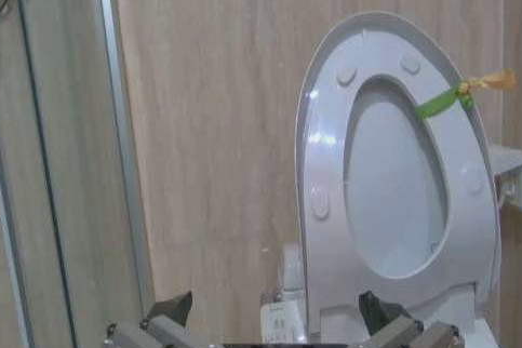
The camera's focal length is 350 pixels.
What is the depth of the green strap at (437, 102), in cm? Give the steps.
True size ≈ 10.2 cm
Edge pixels: (416, 107), (470, 96)
Apparent size = √((470 - 416)² + (107 - 96)²) = 55 px
Depth = focal length × true size / apparent size = 350 × 10.2 / 55 = 64.9 cm
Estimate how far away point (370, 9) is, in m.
0.951
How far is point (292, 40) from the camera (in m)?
0.953
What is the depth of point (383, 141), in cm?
72.0
